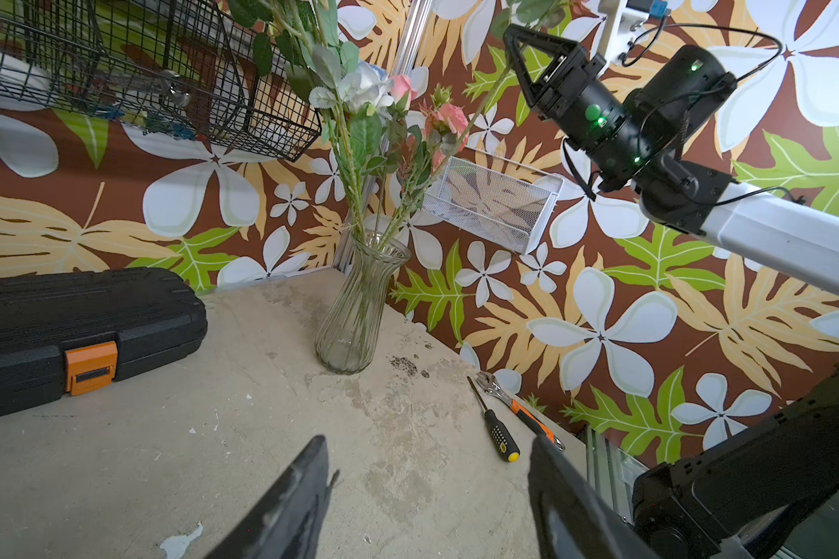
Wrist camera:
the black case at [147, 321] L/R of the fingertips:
left
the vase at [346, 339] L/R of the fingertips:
left
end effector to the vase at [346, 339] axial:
13.4 inches
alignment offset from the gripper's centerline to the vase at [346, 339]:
5.2 inches left, 8.7 inches down
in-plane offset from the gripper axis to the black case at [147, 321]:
13.1 inches left, 4.8 inches down
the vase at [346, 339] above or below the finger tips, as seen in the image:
above
